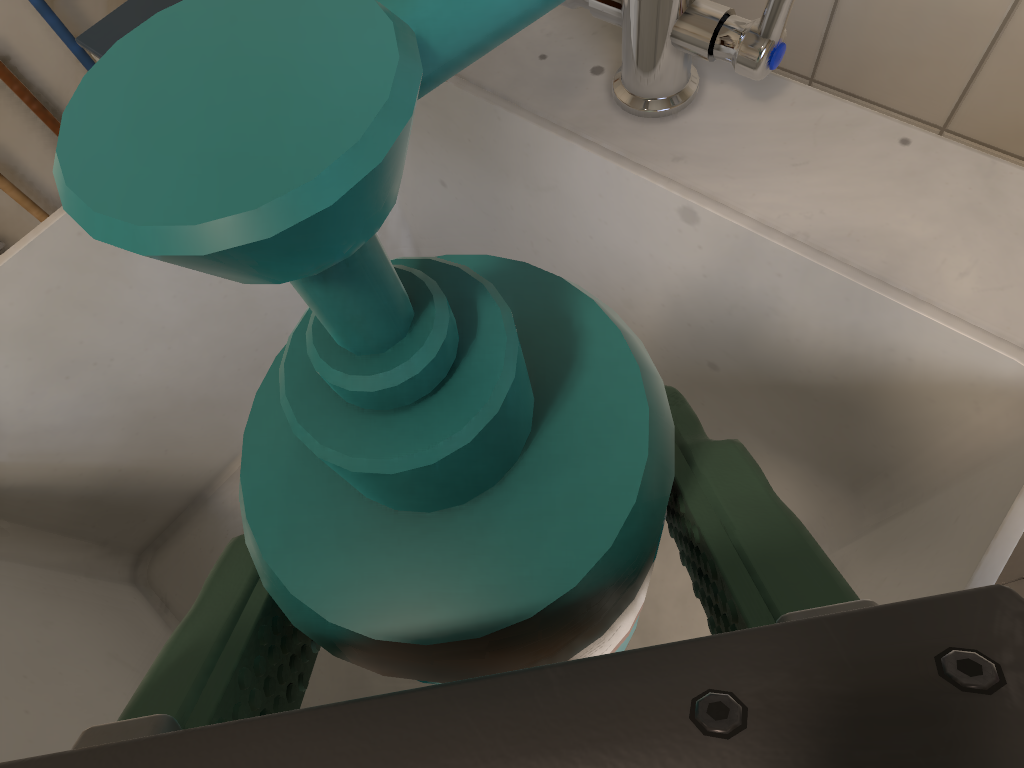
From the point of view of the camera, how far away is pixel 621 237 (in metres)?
0.438

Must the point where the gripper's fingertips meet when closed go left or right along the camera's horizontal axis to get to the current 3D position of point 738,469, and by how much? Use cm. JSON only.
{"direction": "right", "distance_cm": 4.3}

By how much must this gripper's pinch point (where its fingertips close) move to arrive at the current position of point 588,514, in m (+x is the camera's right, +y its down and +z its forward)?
(0.015, 0.000, -0.069)

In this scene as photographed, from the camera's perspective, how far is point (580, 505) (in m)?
0.083

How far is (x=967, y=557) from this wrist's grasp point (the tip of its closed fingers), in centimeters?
24.7

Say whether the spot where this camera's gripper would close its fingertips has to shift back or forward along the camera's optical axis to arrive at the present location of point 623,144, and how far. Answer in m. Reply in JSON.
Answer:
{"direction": "forward", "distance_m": 0.242}

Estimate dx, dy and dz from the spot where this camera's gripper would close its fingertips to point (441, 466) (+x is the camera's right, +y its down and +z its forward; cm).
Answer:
(-0.3, -0.8, -8.1)

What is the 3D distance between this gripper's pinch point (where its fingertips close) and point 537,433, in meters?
0.066

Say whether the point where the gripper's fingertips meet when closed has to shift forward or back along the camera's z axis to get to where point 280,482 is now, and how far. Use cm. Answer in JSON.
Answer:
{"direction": "back", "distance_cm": 6.1}

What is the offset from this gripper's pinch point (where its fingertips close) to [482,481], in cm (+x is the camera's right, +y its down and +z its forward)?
(0.1, -0.5, -7.2)

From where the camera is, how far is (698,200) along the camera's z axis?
367mm

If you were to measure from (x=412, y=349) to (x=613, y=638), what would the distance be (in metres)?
0.085

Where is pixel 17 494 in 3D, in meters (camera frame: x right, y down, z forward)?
(-0.398, 0.089, 0.518)

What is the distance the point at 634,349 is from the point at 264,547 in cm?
5.9

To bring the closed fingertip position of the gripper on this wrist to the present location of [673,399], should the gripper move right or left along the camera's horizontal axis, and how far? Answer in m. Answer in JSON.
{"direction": "right", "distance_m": 0.039}

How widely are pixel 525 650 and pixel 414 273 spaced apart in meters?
0.049

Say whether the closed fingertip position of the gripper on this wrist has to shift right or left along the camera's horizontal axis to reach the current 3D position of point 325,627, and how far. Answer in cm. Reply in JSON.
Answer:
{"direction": "left", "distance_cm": 2.0}

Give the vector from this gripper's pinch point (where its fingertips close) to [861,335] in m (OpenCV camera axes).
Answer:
(0.198, -0.044, 0.204)

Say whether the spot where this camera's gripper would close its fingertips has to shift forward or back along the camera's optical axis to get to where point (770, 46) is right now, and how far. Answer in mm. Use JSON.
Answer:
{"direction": "forward", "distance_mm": 177}

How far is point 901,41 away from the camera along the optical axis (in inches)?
25.40
